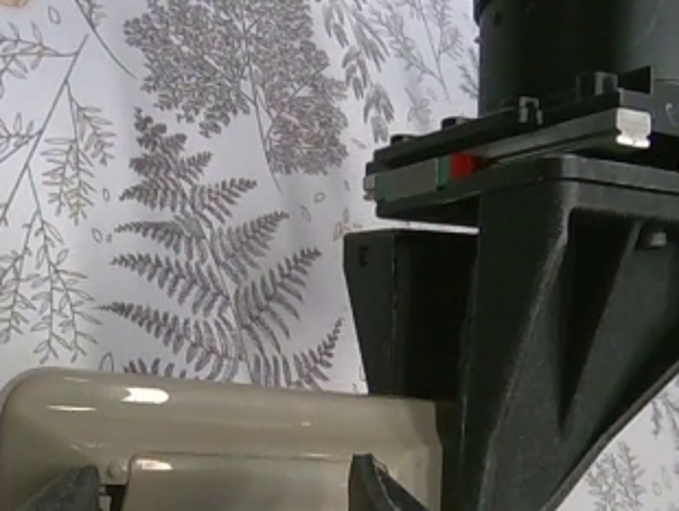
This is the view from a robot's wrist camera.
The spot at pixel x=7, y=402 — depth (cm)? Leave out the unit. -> 14.3
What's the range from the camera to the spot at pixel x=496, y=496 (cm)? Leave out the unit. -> 18.0
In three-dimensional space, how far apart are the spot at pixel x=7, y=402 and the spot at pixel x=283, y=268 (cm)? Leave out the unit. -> 19.3
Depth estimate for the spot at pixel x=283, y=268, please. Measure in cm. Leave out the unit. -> 33.2
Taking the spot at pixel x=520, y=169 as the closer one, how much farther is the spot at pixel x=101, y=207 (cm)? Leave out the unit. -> 11.6
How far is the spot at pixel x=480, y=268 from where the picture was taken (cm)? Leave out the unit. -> 18.3
